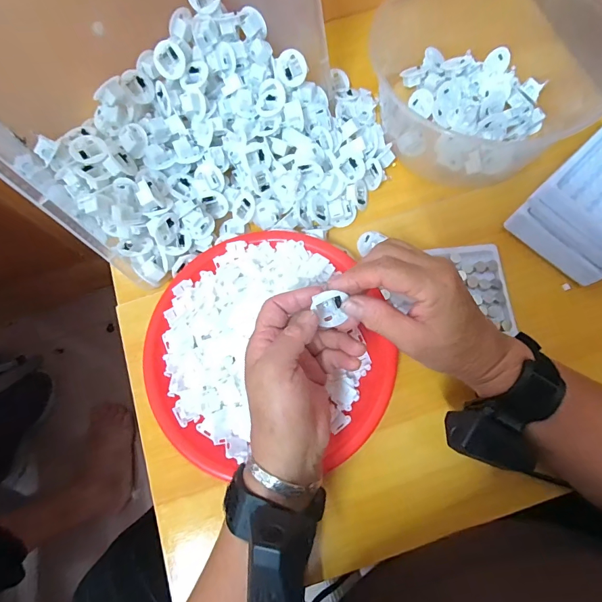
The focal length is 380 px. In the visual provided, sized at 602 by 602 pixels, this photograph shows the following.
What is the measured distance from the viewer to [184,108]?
1.269ft

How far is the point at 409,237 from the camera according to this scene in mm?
412

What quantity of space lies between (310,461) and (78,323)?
87.5cm

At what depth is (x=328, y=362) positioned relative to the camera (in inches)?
12.10

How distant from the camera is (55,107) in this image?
44.6 cm

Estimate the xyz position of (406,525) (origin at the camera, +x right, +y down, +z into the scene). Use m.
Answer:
(0.093, 0.198, 0.336)

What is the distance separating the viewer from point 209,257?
0.384m

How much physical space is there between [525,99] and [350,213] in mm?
237

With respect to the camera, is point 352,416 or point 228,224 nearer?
point 352,416

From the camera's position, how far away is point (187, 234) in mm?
387

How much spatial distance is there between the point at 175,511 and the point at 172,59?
43.5 centimetres

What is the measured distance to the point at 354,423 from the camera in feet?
1.114

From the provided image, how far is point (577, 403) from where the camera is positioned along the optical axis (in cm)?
29.4

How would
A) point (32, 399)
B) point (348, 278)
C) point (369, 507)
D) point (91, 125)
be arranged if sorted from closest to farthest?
point (348, 278) → point (369, 507) → point (91, 125) → point (32, 399)

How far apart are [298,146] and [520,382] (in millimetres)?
307

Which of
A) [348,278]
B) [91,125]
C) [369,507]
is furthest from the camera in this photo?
[91,125]

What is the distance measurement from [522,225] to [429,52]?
0.238 meters

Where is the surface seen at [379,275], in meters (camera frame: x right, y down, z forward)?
(0.055, -0.018, 0.266)

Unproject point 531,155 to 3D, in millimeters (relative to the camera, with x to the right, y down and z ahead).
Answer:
(239, -151, 395)

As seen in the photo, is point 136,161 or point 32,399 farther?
point 32,399

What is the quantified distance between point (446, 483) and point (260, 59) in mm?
462

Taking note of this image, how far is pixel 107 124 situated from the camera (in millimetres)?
382

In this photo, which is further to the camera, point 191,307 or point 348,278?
point 191,307
